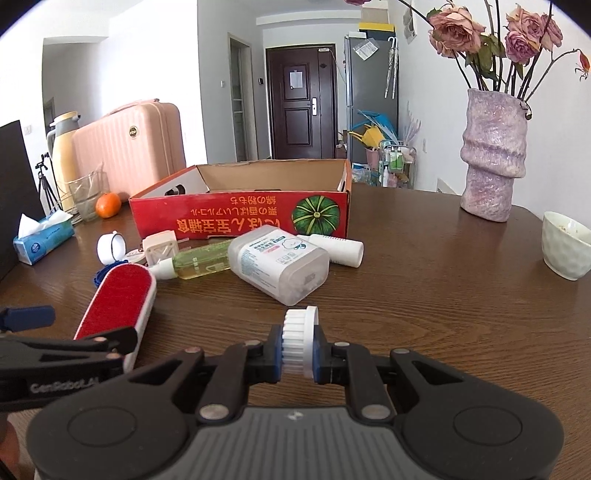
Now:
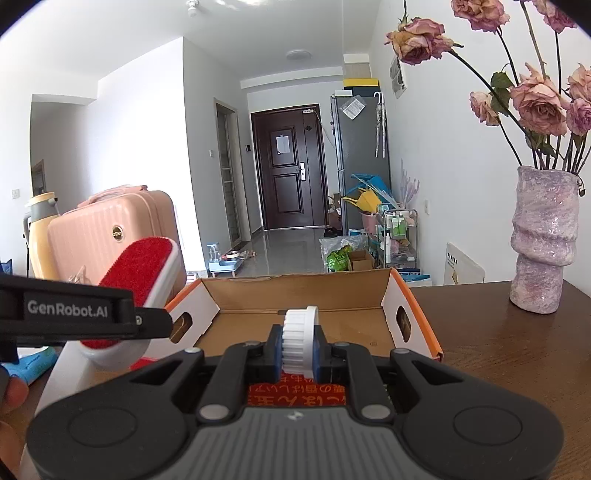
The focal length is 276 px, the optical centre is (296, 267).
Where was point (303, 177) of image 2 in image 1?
[314, 112]
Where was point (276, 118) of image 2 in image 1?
[291, 54]
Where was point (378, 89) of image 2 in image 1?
[392, 34]
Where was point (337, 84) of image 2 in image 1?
[353, 26]
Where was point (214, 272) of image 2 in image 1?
hidden
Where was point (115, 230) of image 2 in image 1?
[132, 129]
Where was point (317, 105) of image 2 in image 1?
[333, 45]
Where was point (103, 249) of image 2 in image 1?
[120, 145]
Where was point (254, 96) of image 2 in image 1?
[270, 32]
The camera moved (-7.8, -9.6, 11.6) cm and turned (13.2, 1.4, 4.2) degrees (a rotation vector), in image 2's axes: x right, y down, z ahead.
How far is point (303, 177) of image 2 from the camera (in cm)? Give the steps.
Same point in image 1: (314, 112)
Lens distortion: too large to triangulate
Estimated depth ≈ 450.5 cm
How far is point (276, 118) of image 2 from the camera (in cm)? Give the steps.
Same point in image 1: (291, 54)
Lens distortion: too large to triangulate
Estimated depth ≈ 419.1 cm
